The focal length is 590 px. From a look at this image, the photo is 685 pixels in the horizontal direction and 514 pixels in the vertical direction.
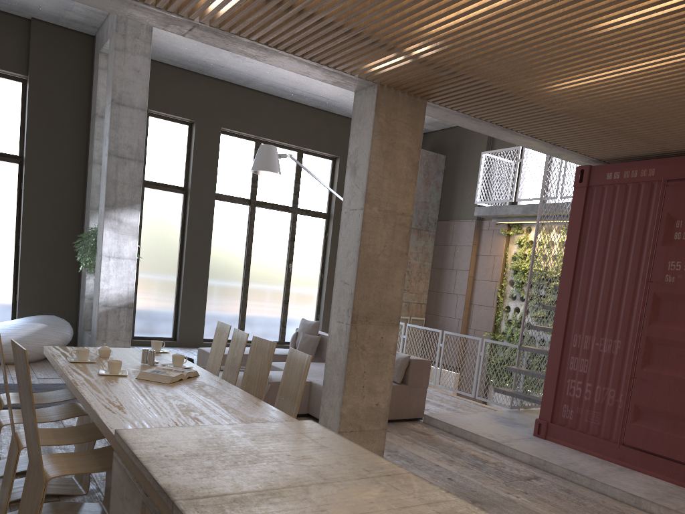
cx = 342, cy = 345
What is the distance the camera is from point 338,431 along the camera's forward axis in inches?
198

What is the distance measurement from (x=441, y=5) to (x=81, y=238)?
7368mm

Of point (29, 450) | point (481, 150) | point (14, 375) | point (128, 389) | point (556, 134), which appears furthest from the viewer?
point (481, 150)

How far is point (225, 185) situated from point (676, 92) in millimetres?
8909

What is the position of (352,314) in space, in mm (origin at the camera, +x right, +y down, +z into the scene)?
(87, -256, 4923)

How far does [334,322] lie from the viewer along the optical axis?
5.14m

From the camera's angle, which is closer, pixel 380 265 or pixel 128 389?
pixel 128 389

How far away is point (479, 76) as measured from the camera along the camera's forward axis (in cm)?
430

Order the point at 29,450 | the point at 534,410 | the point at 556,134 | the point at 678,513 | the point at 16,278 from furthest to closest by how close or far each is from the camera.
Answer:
1. the point at 16,278
2. the point at 534,410
3. the point at 556,134
4. the point at 678,513
5. the point at 29,450

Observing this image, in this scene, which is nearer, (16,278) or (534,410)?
(534,410)

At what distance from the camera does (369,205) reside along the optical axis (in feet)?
15.9

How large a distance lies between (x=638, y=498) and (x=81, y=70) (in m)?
9.96

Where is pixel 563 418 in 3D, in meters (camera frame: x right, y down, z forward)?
(2.49, 0.82, 6.61)

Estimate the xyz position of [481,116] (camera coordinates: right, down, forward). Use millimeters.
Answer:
(1255, -2056, 5277)

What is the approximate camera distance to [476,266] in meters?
12.0

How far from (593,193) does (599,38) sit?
10.3 feet

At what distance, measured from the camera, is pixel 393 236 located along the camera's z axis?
5028 mm

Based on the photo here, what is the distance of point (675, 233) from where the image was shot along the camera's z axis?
5631mm

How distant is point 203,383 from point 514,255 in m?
8.61

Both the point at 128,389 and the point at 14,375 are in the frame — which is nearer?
the point at 128,389

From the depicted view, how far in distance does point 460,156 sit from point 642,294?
23.9ft

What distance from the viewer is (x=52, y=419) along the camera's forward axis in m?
3.91

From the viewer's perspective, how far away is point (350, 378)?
501 cm
